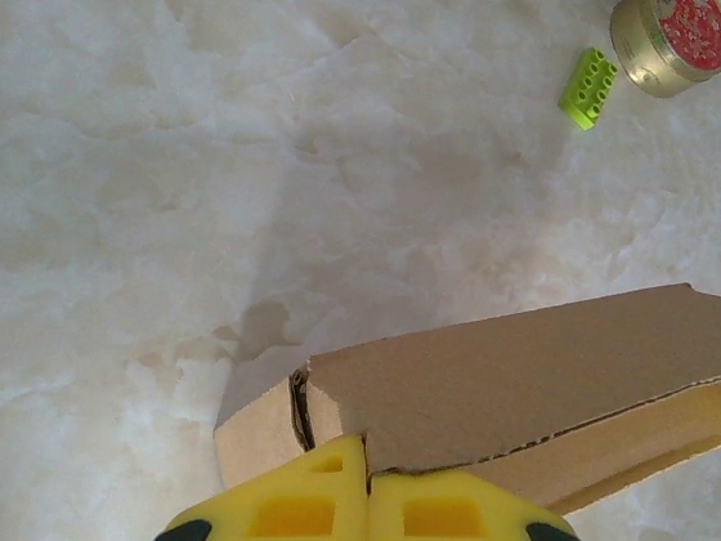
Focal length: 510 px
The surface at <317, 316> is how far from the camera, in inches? 10.9 inches
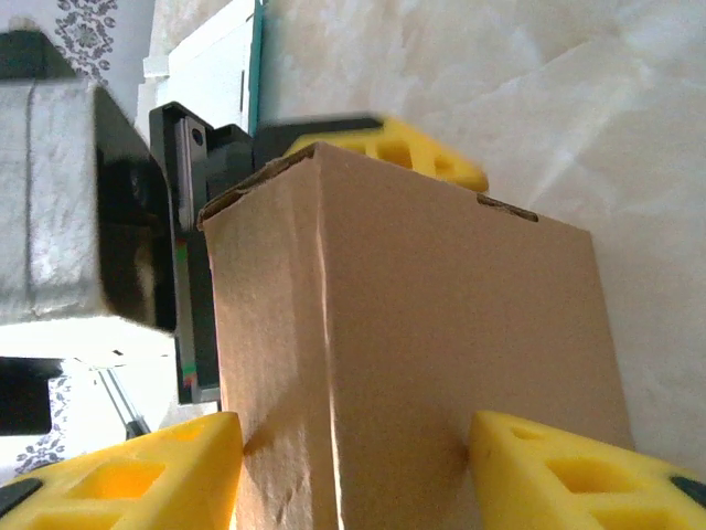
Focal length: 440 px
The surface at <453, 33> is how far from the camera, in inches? 9.3 inches
